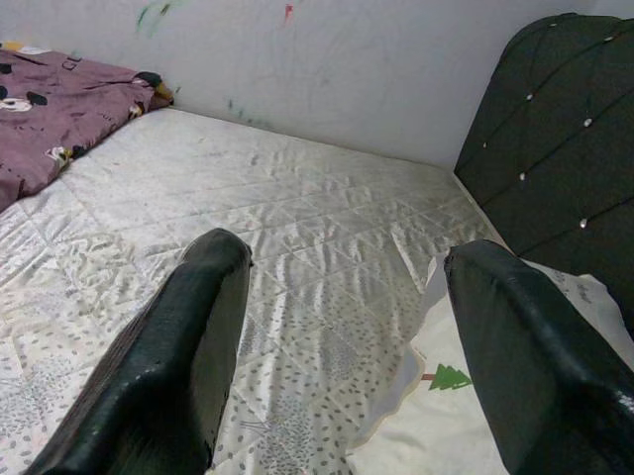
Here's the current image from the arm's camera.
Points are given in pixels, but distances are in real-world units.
Straight-line distance, the spot at <221, 240> to the spot at <292, 158>: 113.4 cm.
The vector from the spot at <254, 170> to the spot at <443, 221> has a length of 51.7 cm.
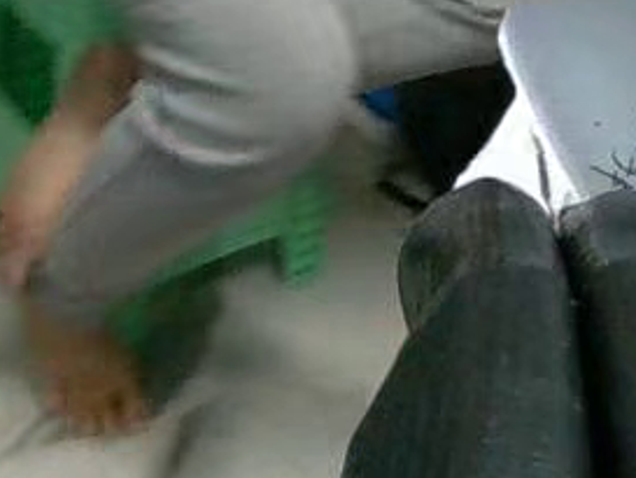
Straight-line distance, the spot at <264, 8> to the spot at <152, 89>: 10.9 cm.
The vector from the spot at <578, 416> to the spot at <536, 280> has a length of 1.3 cm.
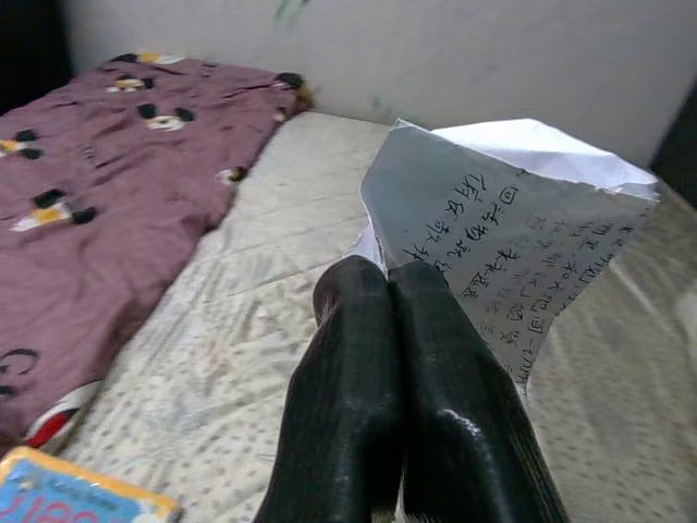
Straight-line distance, the spot at <210, 434> to the spot at <650, 408>: 54.9 cm.
The vector from the spot at <90, 400> to the spot at <303, 160> has a length of 68.6 cm.
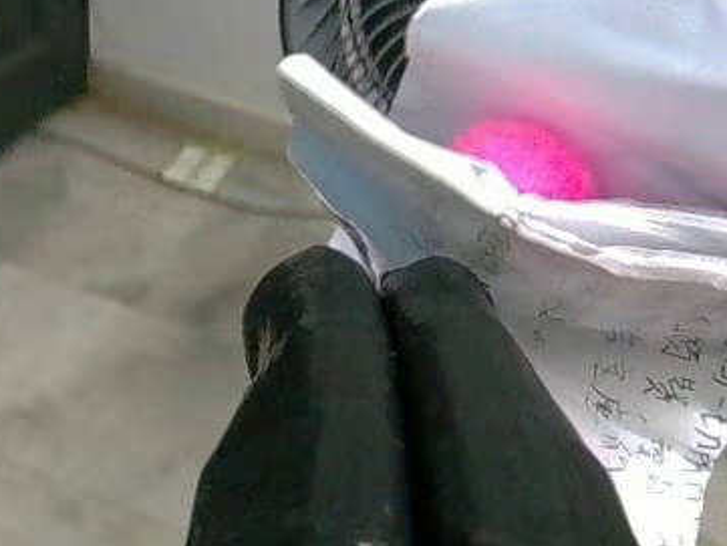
Straight-line distance, the spot at <17, 367> to the spot at <311, 281>: 100.3 cm.
The vector from the spot at <347, 178> to the spot at <641, 260> has a length of 3.9 cm.
